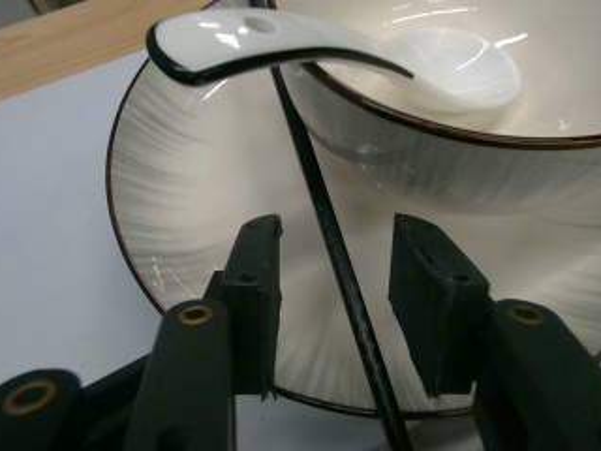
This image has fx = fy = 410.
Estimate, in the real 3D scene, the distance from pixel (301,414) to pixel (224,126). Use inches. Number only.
4.3

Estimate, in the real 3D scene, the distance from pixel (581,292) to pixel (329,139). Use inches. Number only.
3.3

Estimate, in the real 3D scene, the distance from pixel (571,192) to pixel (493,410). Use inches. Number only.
2.3

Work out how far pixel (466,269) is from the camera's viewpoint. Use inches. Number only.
3.0

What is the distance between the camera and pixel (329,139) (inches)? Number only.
4.2

